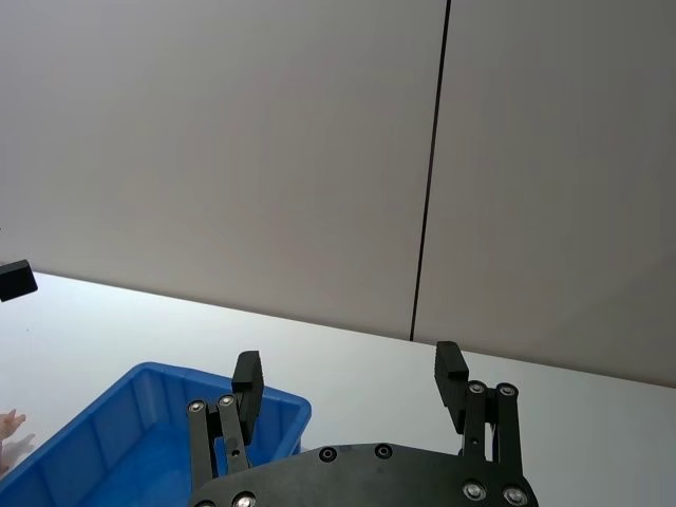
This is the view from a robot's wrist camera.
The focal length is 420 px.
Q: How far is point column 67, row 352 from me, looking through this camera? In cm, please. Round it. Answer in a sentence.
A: Seen from the camera, point column 67, row 352 lies at a depth of 53cm.
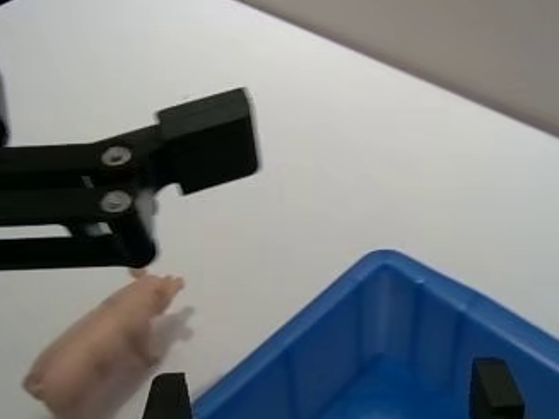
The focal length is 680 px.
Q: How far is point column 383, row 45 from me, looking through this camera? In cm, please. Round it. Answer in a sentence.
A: Seen from the camera, point column 383, row 45 lies at a depth of 56cm.
